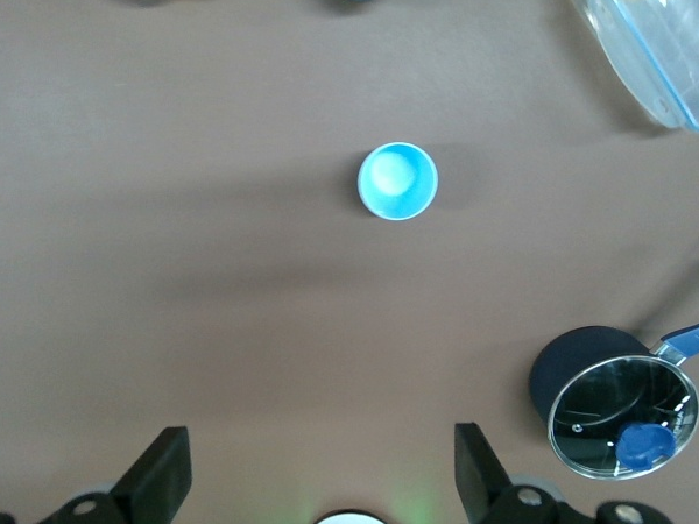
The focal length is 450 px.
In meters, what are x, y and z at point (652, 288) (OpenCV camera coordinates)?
(0.377, 0.032, 0.551)

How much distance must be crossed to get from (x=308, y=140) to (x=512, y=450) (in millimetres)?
507

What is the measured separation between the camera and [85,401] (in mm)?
629

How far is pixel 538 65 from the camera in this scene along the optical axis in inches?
18.90

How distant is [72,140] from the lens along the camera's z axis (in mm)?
523

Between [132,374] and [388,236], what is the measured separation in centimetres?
39.6

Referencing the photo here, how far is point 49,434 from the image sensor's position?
2.126ft

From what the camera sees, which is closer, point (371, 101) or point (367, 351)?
point (371, 101)

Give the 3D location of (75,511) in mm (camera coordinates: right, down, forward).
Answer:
(-62, 57, 101)

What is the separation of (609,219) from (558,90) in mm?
164

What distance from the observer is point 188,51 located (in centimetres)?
48.8

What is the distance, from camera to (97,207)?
54.6cm

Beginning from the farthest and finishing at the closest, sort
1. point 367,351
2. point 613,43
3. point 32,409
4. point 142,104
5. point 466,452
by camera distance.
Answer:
point 32,409, point 367,351, point 142,104, point 613,43, point 466,452

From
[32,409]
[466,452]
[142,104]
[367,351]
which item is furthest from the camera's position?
[32,409]

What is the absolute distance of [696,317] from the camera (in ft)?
1.84

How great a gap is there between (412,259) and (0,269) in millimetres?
522

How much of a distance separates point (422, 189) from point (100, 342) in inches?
18.33

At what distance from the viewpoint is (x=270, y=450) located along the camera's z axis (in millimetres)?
645

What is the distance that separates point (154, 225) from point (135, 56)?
0.620 ft

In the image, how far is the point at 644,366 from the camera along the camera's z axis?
1.667 feet

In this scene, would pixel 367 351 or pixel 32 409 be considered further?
pixel 32 409

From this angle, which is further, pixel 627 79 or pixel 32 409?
pixel 32 409

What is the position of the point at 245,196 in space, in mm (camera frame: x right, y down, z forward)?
(-123, -78, 536)
